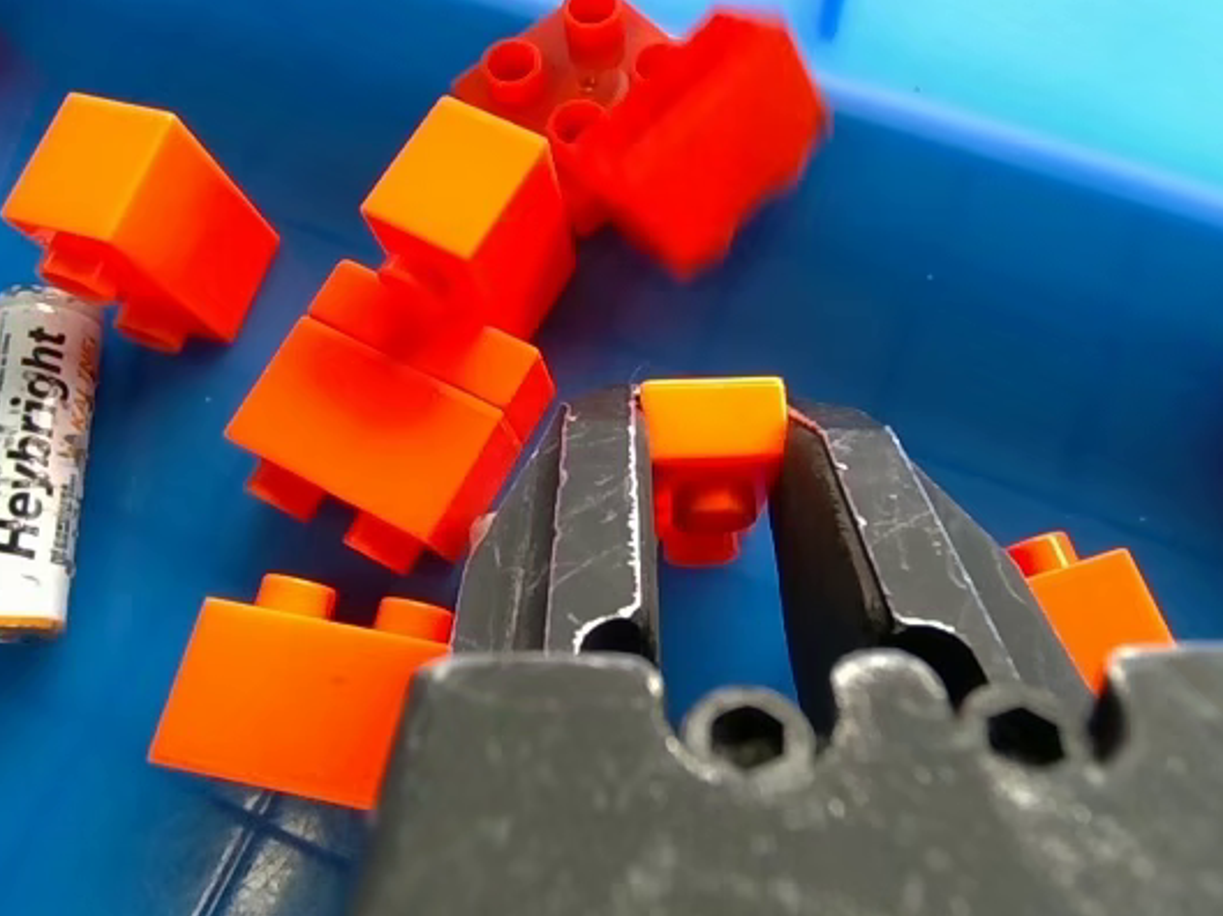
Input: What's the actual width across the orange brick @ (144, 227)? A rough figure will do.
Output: 3 centimetres
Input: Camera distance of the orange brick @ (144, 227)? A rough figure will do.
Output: 11 centimetres
